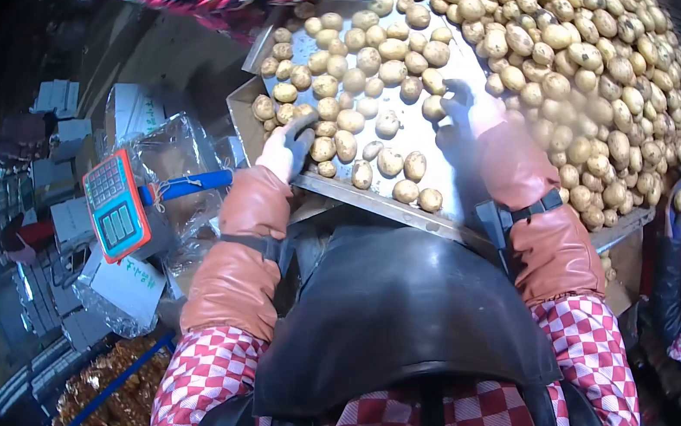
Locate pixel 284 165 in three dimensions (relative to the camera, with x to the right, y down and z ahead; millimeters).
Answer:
(-91, -77, 418)

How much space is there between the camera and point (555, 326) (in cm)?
19.0

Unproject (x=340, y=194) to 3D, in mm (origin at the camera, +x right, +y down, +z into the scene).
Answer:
(0, -36, 502)

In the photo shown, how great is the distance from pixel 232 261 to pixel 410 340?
0.263 m

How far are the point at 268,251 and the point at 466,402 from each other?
33.4cm

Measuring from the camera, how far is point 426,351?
14.3cm

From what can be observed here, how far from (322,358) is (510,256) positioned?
29.1cm

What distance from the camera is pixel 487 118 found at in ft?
1.012

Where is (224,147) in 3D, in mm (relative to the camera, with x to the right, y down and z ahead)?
(-564, -316, 1173)

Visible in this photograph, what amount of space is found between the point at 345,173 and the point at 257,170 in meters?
0.206

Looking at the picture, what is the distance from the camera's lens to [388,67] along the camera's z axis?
0.441 meters

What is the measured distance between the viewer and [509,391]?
104 mm

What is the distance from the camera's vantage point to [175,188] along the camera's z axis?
706mm

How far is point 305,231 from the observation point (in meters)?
1.318

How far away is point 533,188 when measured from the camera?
0.878 ft

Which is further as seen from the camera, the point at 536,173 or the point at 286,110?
the point at 286,110

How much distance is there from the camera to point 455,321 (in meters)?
0.167

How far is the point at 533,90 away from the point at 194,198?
125.1 cm

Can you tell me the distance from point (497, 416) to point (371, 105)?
1.639ft
